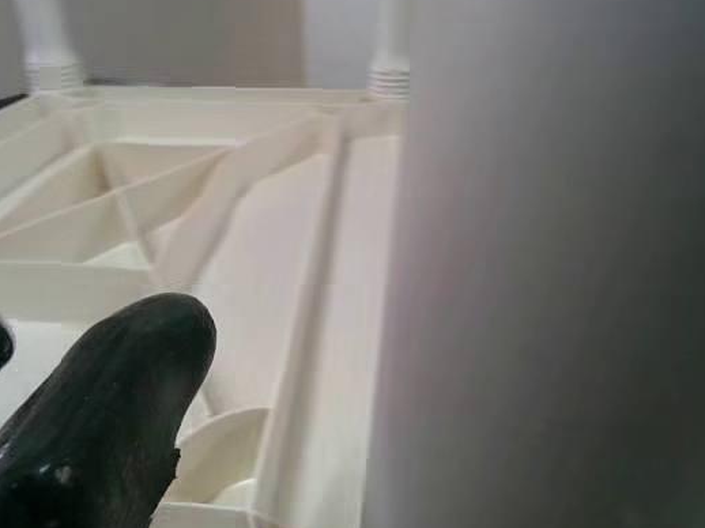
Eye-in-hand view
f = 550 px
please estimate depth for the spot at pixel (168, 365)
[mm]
79 mm

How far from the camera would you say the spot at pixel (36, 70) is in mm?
520 mm

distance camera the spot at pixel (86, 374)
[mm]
68 mm

